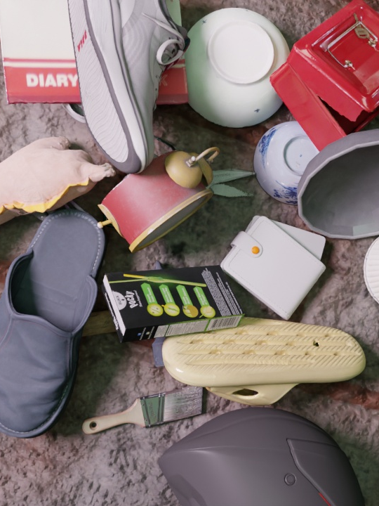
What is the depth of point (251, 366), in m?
0.757
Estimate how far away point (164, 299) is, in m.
0.741
